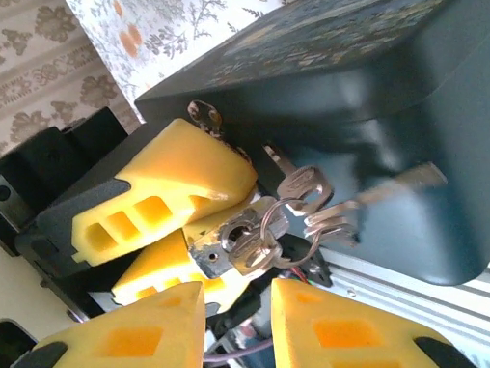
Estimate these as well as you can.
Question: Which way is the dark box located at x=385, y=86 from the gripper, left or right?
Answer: right

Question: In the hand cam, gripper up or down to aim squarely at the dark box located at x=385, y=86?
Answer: up

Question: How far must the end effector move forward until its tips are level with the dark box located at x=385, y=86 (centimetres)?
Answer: 1.2

